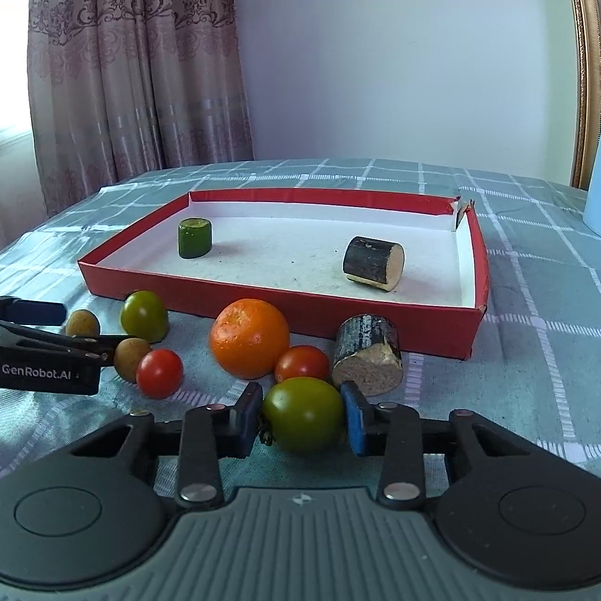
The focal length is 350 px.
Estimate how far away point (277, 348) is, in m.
0.174
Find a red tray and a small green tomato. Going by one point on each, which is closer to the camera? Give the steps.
Red tray: at (286, 301), depth ≈ 19.3 cm
Small green tomato: at (305, 412), depth ≈ 11.5 cm
Compare the depths: 11.5 < 19.3
Closer: small green tomato
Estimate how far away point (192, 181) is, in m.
0.566
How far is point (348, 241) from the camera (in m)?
0.311
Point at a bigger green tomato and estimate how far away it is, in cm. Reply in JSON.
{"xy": [144, 316], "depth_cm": 20.2}
